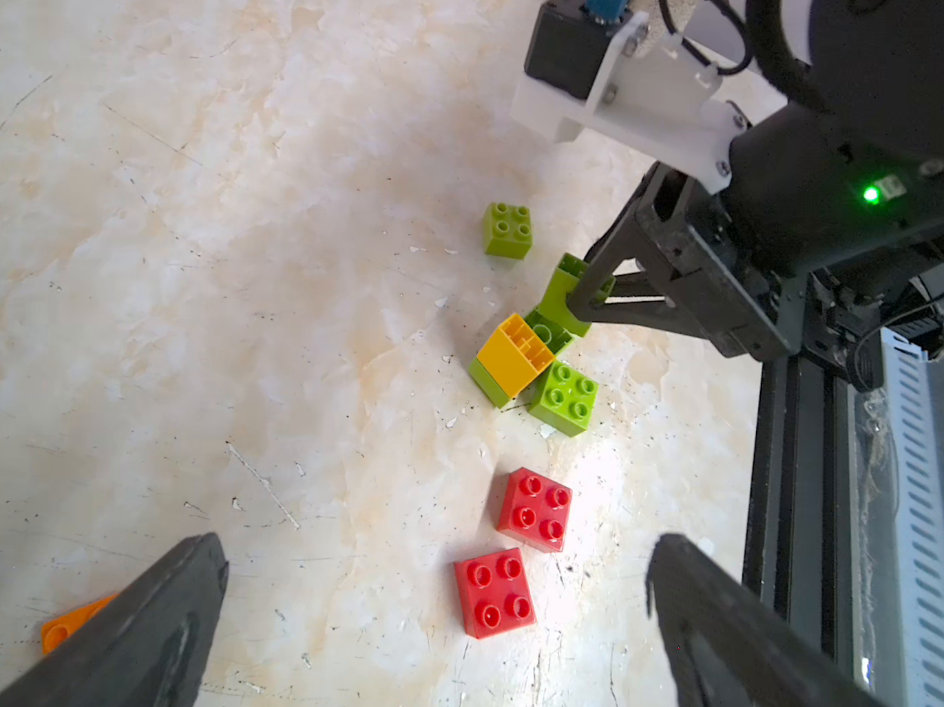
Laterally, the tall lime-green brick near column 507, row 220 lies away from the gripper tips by 6 cm right.
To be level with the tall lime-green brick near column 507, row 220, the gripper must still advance 27 cm.
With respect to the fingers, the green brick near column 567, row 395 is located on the right.
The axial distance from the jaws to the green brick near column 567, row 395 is 17 cm.
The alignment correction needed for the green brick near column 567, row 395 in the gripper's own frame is 9 cm right and 9 cm down.
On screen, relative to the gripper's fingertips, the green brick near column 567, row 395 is higher.
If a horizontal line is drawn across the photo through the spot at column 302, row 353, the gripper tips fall below it.
